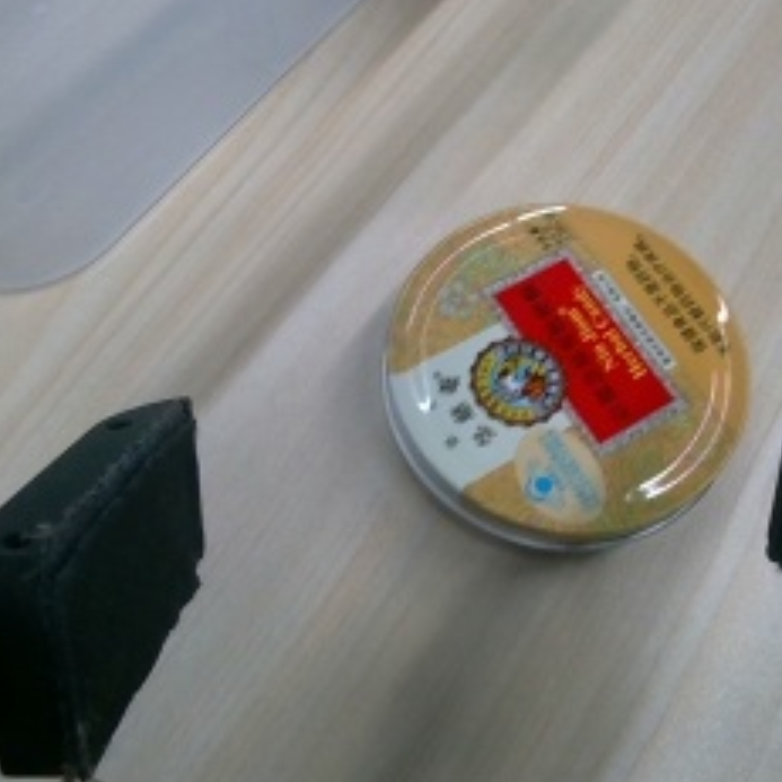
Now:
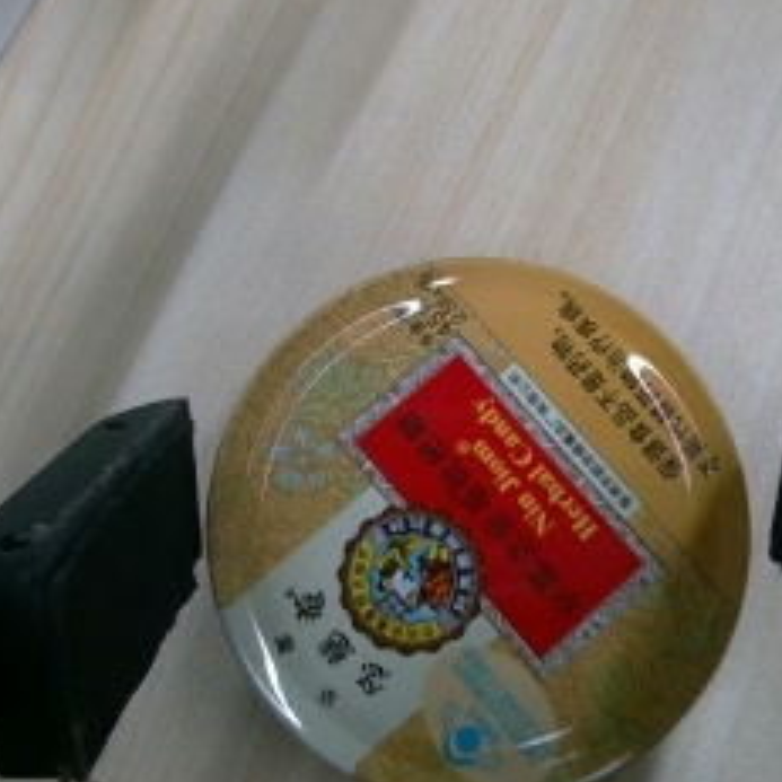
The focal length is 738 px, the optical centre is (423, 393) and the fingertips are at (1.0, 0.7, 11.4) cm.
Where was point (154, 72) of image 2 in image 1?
[380, 97]
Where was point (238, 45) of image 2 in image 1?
[445, 83]
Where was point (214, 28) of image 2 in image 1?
[432, 69]
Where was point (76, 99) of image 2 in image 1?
[323, 109]
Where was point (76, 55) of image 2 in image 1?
[328, 84]
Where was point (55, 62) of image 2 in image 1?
[314, 86]
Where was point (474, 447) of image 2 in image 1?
[569, 312]
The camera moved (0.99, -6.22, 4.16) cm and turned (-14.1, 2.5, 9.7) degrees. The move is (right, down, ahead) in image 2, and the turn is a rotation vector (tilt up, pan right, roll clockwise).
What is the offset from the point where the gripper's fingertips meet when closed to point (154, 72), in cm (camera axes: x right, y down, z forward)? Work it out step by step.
Same point in image 1: (380, 97)
Lens distortion: small
Without the rotation = (380, 97) rotated by (14.1, -2.5, -9.7) degrees = (265, -127)
Shift in y = -127 − 72 = -199 px
Pixels from centre = -127 − 393 = -520 px
Depth = (focal length × move down − pixels from centre × move ahead) ÷ shift = (738 × (-6.22) − (-520) × 4.16) ÷ (-199) = (-4590.36 − (-2163.2)) ÷ (-199) = -2427.16 ÷ (-199) = 12.2 cm
Right of the camera = (x − centre x) × depth ÷ focal length = (154 − 423) × 12.2 ÷ 738 = -4.4 cm
Down from the camera = (y − centre y) × depth ÷ focal length = (72 − 393) × 12.2 ÷ 738 = -5.3 cm
Offset = (right, down, depth) − fingertips = (-4.4, -5.3, 12.2) − (1.0, 0.7, 11.4) = (-5.4, -6.0, 0.8) cm
Between the fingers? no
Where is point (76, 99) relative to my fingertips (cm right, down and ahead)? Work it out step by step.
Same point in image 1: (323, 109)
Lens distortion: small
Without the rotation = (323, 109) rotated by (14.1, -2.5, -9.7) degrees = (203, -101)
Shift in y = -101 − 99 = -200 px
Pixels from centre = -101 − 393 = -494 px
Depth = (focal length × move down − pixels from centre × move ahead) ÷ shift = (738 × (-6.22) − (-494) × 4.16) ÷ (-200) = (-4590.36 − (-2055.04)) ÷ (-200) = -2535.32 ÷ (-200) = 12.7 cm
Right of the camera = (x − centre x) × depth ÷ focal length = (76 − 423) × 12.7 ÷ 738 = -6.0 cm
Down from the camera = (y − centre y) × depth ÷ focal length = (99 − 393) × 12.7 ÷ 738 = -5.1 cm
Offset = (right, down, depth) − fingertips = (-6.0, -5.1, 12.7) − (1.0, 0.7, 11.4) = (-7.0, -5.8, 1.3) cm
Between the fingers? no
